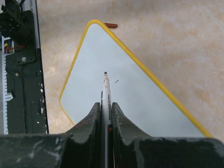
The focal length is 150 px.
### Which has more distance from the camera: the surface at (122,32) or the white marker located at (106,87)?
1: the surface at (122,32)
2: the white marker located at (106,87)
1: the surface at (122,32)

### Tell me how far into the scene the short dark stroke located at (116,81) sits, measured from the camera.
1: 25.4 cm
2: 51.3 cm
3: 103.8 cm
1: 25.4 cm

### Work out how far the surface at (122,32) is from the short dark stroke located at (116,81).
1: 59.3 cm
2: 251.9 cm
3: 122.2 cm
4: 28.8 cm
4: 28.8 cm

### Of the surface at (183,118) and the surface at (208,35), which lies nearer to the camera?
1: the surface at (208,35)
2: the surface at (183,118)
2: the surface at (183,118)

### What is the distance between the camera and the surface at (136,88)?
1: 15.4 cm
2: 23.2 cm
3: 10.3 cm
2: 23.2 cm

### Depth reading at the surface at (67,27)?
1: 51.0 cm
2: 28.9 cm
1: 51.0 cm

